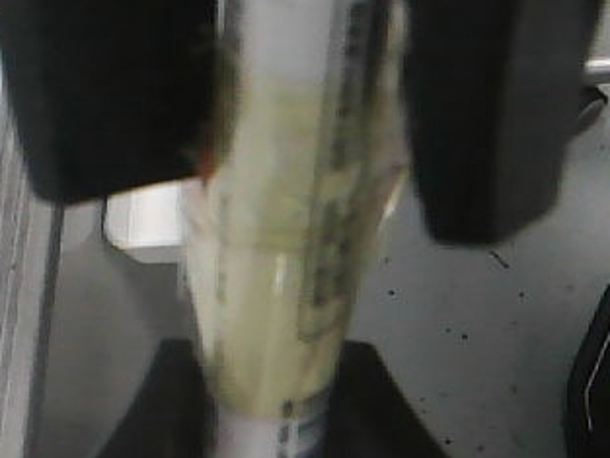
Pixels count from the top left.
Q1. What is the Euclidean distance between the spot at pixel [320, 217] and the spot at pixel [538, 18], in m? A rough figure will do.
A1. 0.03m

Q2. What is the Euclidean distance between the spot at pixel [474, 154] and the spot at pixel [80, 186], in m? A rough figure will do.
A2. 0.03m

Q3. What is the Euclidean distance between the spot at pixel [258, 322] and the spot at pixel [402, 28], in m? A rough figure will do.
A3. 0.03m

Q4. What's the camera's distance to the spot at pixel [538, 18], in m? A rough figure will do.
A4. 0.06m

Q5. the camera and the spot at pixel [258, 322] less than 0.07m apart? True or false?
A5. False

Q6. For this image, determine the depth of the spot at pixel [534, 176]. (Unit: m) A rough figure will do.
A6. 0.07m

